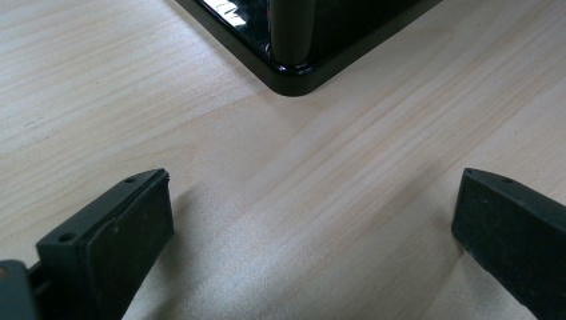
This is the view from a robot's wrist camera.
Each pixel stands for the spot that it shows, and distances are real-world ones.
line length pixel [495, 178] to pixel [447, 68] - 2.9 in
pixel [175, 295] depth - 3.5 in
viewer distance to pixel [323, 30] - 4.8 in
